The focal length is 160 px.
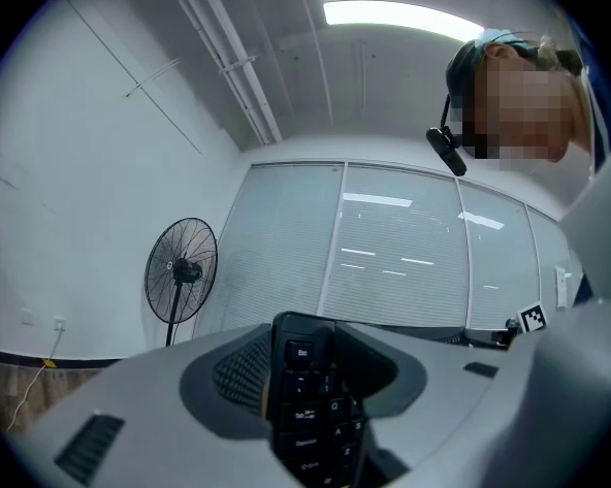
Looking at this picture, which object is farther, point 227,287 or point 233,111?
point 233,111

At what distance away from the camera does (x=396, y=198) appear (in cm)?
114.5

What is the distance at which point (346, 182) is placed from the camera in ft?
4.266

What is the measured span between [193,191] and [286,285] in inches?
46.86

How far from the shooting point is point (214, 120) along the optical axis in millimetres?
1262

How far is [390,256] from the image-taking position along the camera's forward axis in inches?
40.05

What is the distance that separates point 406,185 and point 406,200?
16.6cm

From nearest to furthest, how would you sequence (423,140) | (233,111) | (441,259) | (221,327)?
(441,259) → (221,327) → (423,140) → (233,111)

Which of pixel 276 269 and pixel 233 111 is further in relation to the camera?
pixel 233 111

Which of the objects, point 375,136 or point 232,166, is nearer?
point 375,136

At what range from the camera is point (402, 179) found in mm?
1192

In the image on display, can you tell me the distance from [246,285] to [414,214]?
4.752ft

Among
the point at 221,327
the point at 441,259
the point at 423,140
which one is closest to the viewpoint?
the point at 441,259

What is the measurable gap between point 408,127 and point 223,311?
2681 millimetres

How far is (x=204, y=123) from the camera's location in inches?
46.03

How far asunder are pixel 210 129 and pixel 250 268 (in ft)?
4.863

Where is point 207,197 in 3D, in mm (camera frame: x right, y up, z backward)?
(-969, 472, -1377)

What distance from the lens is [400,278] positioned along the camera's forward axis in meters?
0.951

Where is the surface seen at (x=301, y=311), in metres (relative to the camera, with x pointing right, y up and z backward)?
(-0.024, -0.468, -1.028)

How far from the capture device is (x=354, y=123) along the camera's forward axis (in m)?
1.543

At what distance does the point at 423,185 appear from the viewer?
3.696 feet

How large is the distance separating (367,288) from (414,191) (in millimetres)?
904

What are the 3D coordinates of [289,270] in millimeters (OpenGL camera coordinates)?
(-119, -201, -1146)
